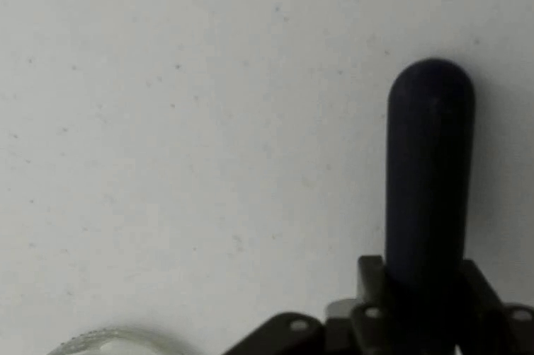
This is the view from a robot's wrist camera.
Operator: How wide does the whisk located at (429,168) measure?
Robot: 2.3 centimetres, roughly.
